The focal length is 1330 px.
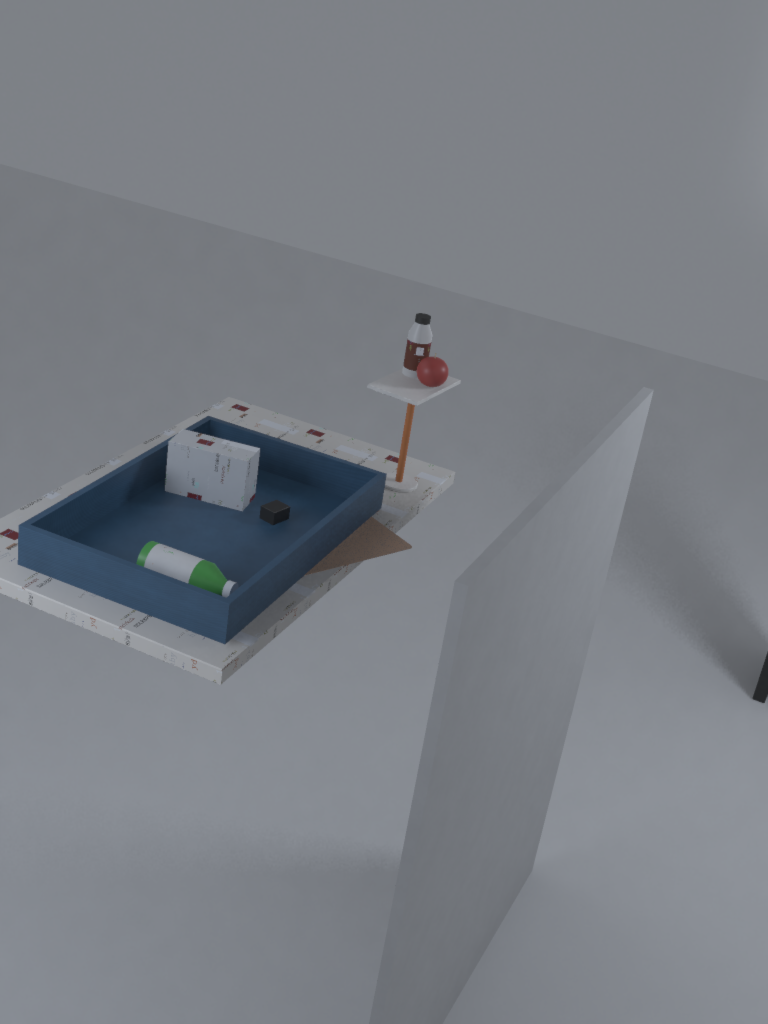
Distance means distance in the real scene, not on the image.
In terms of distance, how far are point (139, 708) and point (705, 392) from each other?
3.658 metres

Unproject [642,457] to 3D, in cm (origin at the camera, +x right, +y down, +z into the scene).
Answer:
(105.1, -22.2, 540.6)

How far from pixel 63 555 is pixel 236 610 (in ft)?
1.020

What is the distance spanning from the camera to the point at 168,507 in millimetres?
2467

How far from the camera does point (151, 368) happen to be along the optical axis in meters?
5.498

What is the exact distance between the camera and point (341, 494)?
260.8 centimetres

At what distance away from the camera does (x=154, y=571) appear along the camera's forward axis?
2.115m

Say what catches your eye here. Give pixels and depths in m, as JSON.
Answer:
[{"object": "bottle", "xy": [417, 344], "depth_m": 2.590}]

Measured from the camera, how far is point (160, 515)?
2.435 meters

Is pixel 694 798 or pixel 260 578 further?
pixel 694 798

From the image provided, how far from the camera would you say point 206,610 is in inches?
82.05

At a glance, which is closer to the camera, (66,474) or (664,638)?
(664,638)

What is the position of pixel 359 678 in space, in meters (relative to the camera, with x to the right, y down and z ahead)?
(-0.068, 0.464, 3.703)

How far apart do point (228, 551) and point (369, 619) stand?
65.82 inches

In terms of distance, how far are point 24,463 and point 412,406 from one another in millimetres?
2342

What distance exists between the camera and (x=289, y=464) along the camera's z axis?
2633mm

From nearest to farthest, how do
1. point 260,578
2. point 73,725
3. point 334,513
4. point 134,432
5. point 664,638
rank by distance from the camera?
point 260,578, point 334,513, point 73,725, point 664,638, point 134,432

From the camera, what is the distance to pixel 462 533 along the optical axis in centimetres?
457.7
